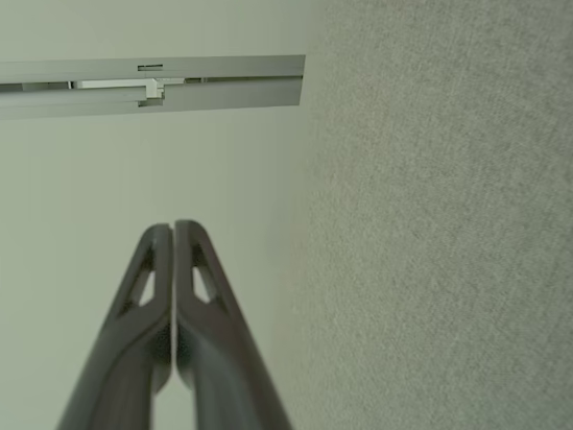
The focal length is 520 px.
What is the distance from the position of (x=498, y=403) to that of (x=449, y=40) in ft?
0.47

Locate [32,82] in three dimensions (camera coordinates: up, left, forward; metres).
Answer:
(0.185, 0.347, 0.654)

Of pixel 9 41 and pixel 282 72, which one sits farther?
pixel 282 72

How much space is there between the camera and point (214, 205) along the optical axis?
0.84 m

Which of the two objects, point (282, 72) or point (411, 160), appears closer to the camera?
point (411, 160)

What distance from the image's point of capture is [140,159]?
0.76 meters

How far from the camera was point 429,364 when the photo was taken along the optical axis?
25.5 cm

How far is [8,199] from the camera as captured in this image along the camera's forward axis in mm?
728

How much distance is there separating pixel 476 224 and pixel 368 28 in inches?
5.19

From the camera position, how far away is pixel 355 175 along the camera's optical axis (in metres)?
0.32

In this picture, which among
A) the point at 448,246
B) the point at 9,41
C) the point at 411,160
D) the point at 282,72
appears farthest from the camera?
the point at 282,72

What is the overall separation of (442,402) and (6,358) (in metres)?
0.90

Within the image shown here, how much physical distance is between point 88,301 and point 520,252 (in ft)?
2.68

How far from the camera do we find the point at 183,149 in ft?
2.52

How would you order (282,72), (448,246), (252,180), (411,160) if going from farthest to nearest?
(252,180)
(282,72)
(411,160)
(448,246)

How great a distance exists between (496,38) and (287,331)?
1.085 feet

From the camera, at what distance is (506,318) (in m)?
0.21

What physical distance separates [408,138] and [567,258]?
0.10 metres

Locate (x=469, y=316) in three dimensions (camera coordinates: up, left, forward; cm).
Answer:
(-4.0, -7.0, 22.8)

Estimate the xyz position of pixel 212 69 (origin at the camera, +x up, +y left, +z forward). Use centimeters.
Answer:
(20.5, 10.1, 71.5)

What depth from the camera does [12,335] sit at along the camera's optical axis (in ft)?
2.87

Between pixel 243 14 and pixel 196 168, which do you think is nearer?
pixel 243 14

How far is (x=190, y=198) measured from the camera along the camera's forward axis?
2.689 feet
